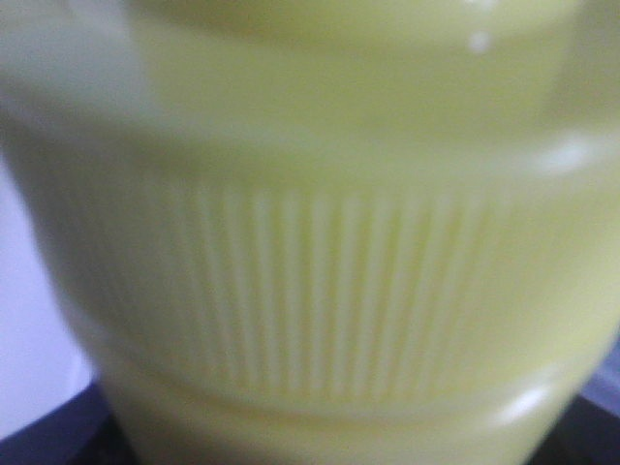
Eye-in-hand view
Q: Length of the straight line joining the surface at 345,387 and the surface at 153,206? Tell me briefly.
A: roughly 63 millimetres
Q: When you look at this picture and think about how far things are from the camera, which would you say is nearer, the surface at 559,175 or the surface at 70,139? Tell me briefly.
A: Pretty sure it's the surface at 70,139.
Q: From the camera's viewpoint, is the surface at 345,387 closer in than the surface at 136,78? Write 1 for yes and 0 for no.
A: 1
Q: So is the surface at 453,233 further from the camera than 270 millimetres, would you say? Write 1 for yes and 0 for no.
A: 0
Q: Could you tell me how far apart the surface at 276,391 and the surface at 559,175 really are? Tell me briefly.
A: Roughly 220 millimetres.
Q: Between the surface at 70,139 and the surface at 136,78, what's the distance? Tell me briefly.
A: Just about 65 millimetres.
Q: The surface at 276,391 is how far from the camera? Tell me briefly.
A: Roughly 107 millimetres from the viewpoint.
